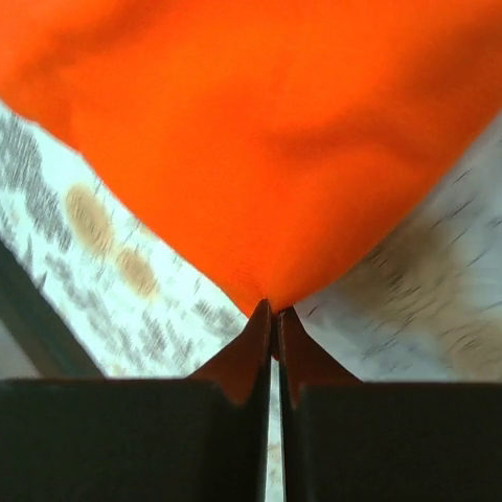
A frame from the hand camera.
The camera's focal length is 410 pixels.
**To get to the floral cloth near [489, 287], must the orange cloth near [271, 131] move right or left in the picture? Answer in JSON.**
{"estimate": "right"}

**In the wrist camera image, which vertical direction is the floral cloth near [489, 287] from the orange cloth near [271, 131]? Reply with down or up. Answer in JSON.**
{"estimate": "down"}

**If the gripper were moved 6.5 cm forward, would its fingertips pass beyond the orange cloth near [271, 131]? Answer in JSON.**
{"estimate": true}

